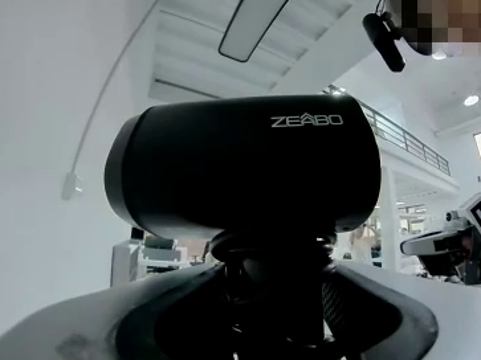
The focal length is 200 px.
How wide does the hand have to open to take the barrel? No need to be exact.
About 7cm
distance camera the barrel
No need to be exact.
About 9cm
